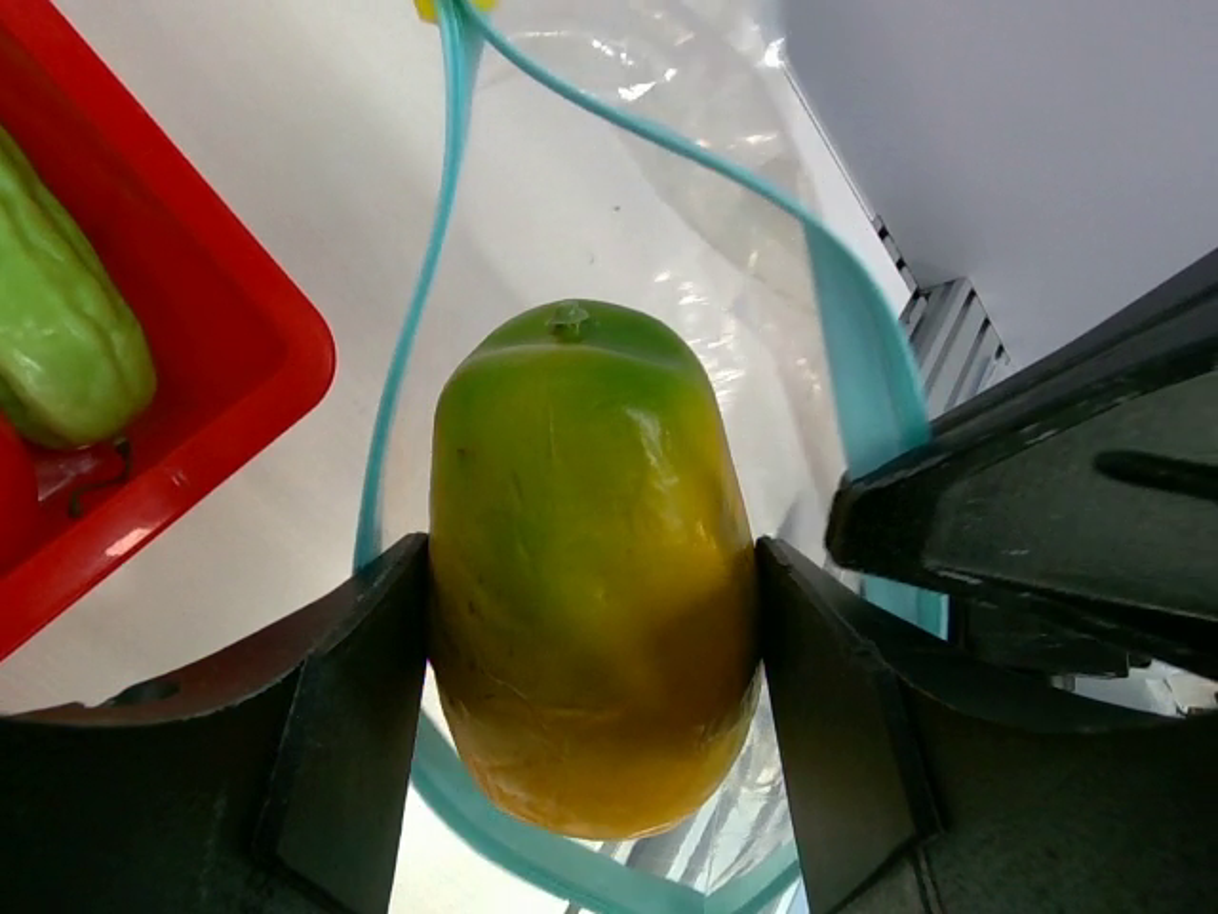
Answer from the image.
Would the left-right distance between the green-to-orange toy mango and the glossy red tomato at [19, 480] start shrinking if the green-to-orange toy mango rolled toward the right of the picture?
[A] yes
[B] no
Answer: B
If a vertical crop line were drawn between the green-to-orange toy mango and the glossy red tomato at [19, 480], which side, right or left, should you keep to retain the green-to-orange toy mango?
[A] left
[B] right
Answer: B
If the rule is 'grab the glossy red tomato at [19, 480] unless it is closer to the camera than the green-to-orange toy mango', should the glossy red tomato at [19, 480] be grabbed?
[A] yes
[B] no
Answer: A
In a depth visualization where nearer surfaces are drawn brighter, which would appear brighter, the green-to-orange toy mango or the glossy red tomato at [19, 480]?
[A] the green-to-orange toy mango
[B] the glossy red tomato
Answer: A
